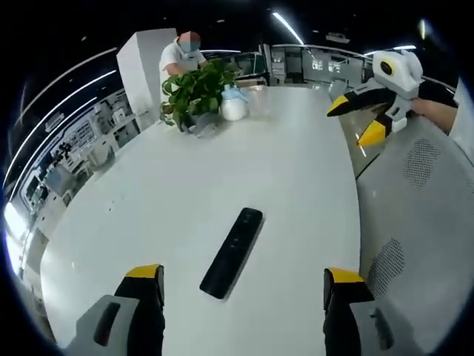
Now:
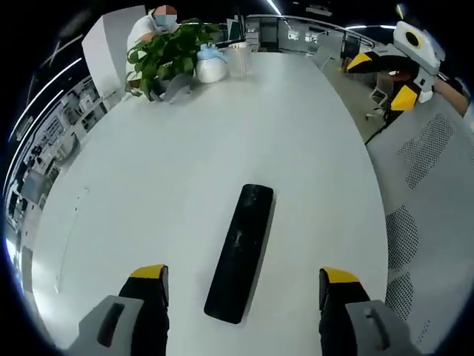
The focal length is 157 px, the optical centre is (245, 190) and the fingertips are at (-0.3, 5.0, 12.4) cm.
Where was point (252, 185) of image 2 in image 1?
[248, 208]
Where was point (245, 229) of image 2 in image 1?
[240, 237]
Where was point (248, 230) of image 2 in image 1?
[241, 238]
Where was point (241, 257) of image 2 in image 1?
[234, 255]
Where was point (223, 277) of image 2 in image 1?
[218, 266]
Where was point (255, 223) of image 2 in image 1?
[247, 234]
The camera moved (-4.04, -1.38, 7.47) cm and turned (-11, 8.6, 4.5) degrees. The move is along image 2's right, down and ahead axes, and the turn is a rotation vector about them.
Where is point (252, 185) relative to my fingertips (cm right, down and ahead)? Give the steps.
In image 1: (248, 208)
Lens distortion: small
Without the rotation = (248, 208) rotated by (11, -8.6, -4.5) degrees = (225, 178)
Parallax in x = 225 - 252 = -27 px
Pixels from centre = 225 - 245 = -20 px
Depth = (focal length * move right - pixels from centre * move ahead) / parallax = (157 * (-4.04) - (-20) * 7.47) / (-27) = (-634.28 - (-149.4)) / (-27) = -484.88 / (-27) = 18.0 cm
Right of the camera = (x - centre x) * depth / focal length = (252 - 245) * 18.0 / 157 = 0.8 cm
Down from the camera = (y - centre y) * depth / focal length = (185 - 190) * 18.0 / 157 = -0.6 cm
Offset = (right, down, depth) - fingertips = (0.8, -0.6, 18.0) - (-0.3, 5.0, 12.4) = (1.1, -5.6, 5.6) cm
Between the fingers? no
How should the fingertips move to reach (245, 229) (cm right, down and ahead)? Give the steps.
In image 1: (240, 237)
Lens distortion: small
Without the rotation = (240, 237) rotated by (11, -8.6, -4.5) degrees = (219, 207)
Parallax in x = 219 - 245 = -26 px
Pixels from centre = 219 - 245 = -26 px
Depth = (focal length * move right - pixels from centre * move ahead) / parallax = (157 * (-4.04) - (-26) * 7.47) / (-26) = (-634.28 - (-194.22)) / (-26) = -440.06 / (-26) = 16.9 cm
Right of the camera = (x - centre x) * depth / focal length = (245 - 245) * 16.9 / 157 = 0.0 cm
Down from the camera = (y - centre y) * depth / focal length = (229 - 190) * 16.9 / 157 = 4.2 cm
Offset = (right, down, depth) - fingertips = (0.0, 4.2, 16.9) - (-0.3, 5.0, 12.4) = (0.3, -0.8, 4.5) cm
Between the fingers? no
